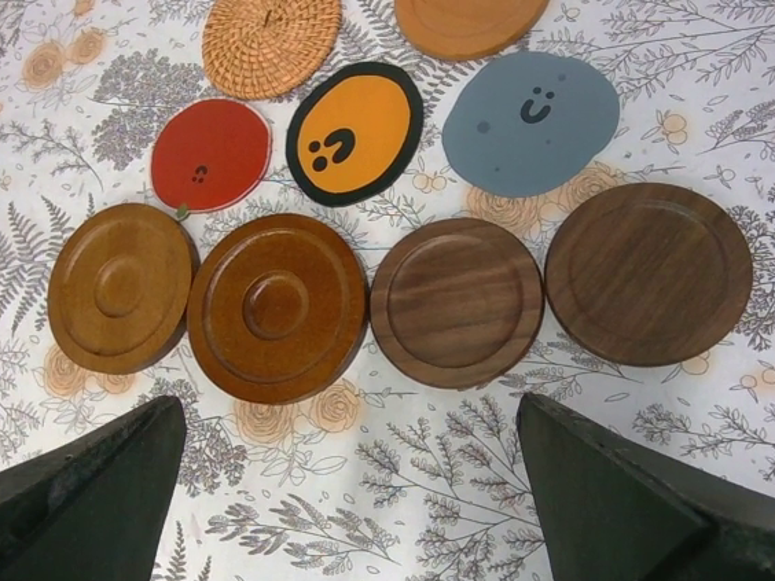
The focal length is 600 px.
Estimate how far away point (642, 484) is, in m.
0.09
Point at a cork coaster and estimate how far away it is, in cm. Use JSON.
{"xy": [268, 37], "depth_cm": 37.9}
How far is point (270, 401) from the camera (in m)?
0.32
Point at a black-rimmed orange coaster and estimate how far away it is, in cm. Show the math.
Position in the image: (357, 122)
Edges: (295, 179), (415, 89)
Size in pixels = √((415 − 295)² + (179 − 89)²) = 150 px
True size ≈ 8.6 cm
Depth = focal length × true size / size in pixels = 600 × 8.6 / 150 = 34.4 cm
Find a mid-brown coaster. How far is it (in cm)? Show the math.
Position in the image: (649, 261)
Edges: (636, 185), (662, 364)
Size in pixels = √((662 − 636)² + (364 − 185)²) = 181 px
True size ≈ 8.9 cm
Depth = focal length × true size / size in pixels = 600 × 8.9 / 181 = 29.5 cm
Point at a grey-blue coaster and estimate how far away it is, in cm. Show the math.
Position in the image: (531, 122)
Edges: (468, 182), (587, 63)
Size in pixels = √((587 − 468)² + (182 − 63)²) = 168 px
True size ≈ 8.8 cm
Depth = focal length × true size / size in pixels = 600 × 8.8 / 168 = 31.4 cm
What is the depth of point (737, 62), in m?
0.29
